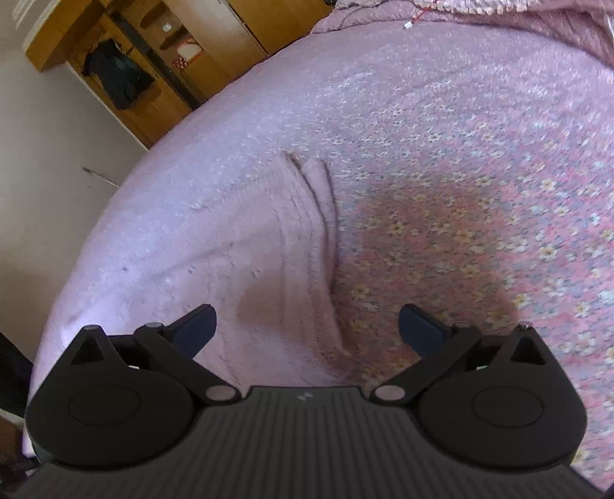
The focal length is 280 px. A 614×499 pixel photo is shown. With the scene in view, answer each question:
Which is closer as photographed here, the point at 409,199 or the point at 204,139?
the point at 409,199

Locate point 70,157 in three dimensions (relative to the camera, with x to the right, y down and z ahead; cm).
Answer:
(-227.5, -76.4, 196.1)

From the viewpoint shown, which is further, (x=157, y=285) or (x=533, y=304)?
(x=157, y=285)

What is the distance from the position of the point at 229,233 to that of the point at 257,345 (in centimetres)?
16.0

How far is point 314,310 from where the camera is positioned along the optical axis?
0.195 m

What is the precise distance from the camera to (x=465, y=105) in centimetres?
26.2

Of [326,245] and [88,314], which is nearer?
[326,245]

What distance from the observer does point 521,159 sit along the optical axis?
185 mm

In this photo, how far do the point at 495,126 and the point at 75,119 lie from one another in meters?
3.465

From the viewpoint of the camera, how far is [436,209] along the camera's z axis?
203 millimetres

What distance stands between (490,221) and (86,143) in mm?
3323

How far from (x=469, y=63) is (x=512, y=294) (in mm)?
356

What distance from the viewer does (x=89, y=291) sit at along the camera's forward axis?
53.2 cm

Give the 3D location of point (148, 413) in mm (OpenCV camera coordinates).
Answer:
(-33, 36, 44)

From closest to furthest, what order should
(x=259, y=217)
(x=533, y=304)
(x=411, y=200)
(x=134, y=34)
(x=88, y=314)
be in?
(x=533, y=304), (x=411, y=200), (x=259, y=217), (x=88, y=314), (x=134, y=34)

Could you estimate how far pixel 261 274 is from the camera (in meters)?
0.250

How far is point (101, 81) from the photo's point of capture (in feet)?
7.104

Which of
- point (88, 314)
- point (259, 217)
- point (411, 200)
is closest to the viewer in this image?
point (411, 200)

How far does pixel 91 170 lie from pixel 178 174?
244.6 cm

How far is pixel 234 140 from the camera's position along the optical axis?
0.564 meters

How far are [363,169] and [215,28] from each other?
2687mm

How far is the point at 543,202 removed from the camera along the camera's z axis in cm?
15.4

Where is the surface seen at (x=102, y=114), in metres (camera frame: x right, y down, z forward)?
(-2.459, -1.466, 2.541)
